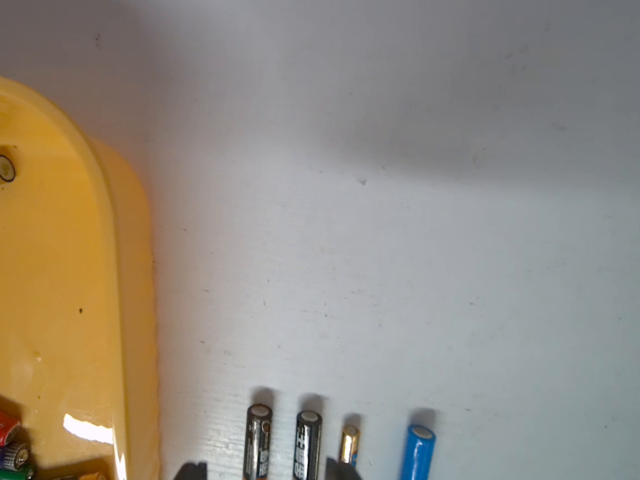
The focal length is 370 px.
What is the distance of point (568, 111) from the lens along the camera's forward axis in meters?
0.196

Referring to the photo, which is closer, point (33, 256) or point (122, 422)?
point (122, 422)

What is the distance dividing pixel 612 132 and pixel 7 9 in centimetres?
29.6

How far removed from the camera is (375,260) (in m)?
0.194

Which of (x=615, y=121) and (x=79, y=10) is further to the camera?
(x=615, y=121)

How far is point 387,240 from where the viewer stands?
0.635 feet

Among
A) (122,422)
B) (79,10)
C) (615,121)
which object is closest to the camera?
(122,422)

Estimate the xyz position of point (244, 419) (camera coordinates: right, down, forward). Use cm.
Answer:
(-4.2, 9.3, 19.5)

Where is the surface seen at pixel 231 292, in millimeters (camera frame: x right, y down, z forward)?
(-48, 26, 189)

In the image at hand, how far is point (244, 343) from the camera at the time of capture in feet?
0.628

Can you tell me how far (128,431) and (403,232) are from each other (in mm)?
149

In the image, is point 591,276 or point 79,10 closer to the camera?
point 79,10

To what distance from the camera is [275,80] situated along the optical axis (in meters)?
0.184

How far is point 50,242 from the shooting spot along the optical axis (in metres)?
0.176

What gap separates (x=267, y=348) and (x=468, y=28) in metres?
0.172

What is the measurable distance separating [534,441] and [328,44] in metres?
0.215

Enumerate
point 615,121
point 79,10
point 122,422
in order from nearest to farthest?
1. point 122,422
2. point 79,10
3. point 615,121

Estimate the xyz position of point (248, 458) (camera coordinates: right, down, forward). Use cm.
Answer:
(-3.8, 10.9, 18.4)

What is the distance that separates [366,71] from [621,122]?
0.117m

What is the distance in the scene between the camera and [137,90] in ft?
0.584

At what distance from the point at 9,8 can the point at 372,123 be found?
0.619ft

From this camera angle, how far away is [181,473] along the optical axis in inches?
3.23

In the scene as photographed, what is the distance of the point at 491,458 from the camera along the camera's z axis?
206 mm
